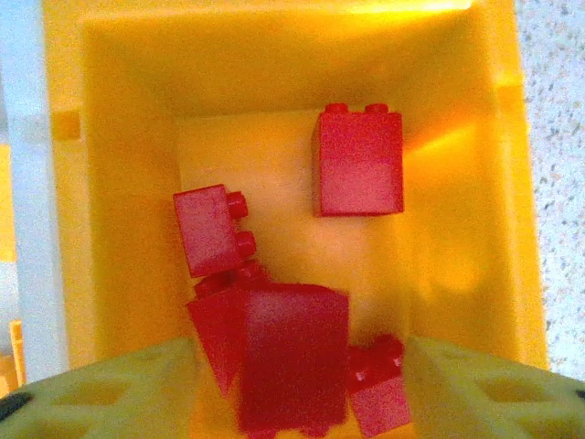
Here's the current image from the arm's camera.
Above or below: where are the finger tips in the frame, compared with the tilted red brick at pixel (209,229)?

Below.

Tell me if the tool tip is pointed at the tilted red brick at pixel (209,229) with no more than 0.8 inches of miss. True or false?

False.

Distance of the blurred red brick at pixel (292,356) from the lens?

3.8 inches.

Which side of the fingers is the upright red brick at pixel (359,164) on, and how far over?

Right 0.9 inches.

